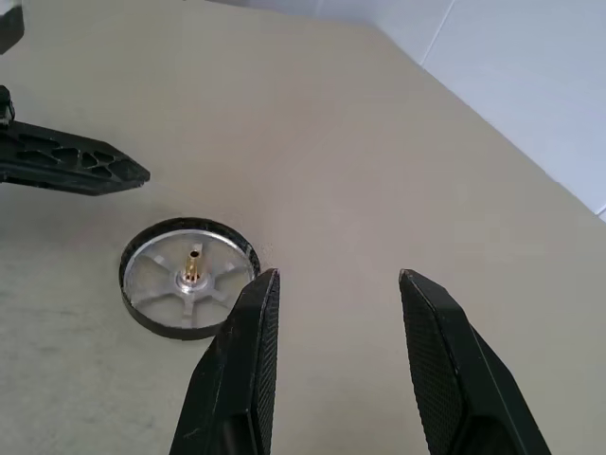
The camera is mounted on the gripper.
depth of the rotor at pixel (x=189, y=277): 0.23 m
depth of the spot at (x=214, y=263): 0.25 m
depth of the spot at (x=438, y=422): 0.07 m
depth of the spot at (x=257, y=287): 0.09 m
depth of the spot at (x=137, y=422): 0.18 m
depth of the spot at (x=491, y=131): 0.59 m
